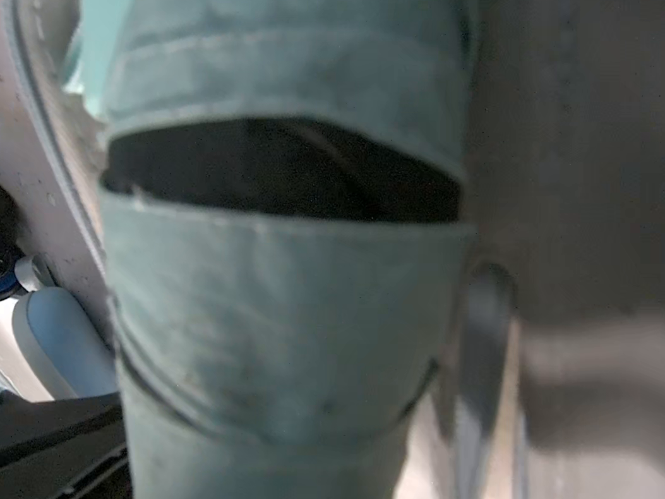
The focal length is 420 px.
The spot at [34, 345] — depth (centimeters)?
18.9
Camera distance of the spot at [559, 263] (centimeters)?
8.8
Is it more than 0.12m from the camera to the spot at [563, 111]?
no
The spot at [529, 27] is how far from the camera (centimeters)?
7.0
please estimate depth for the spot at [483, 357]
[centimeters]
10.6
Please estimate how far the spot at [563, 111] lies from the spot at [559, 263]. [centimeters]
2.7
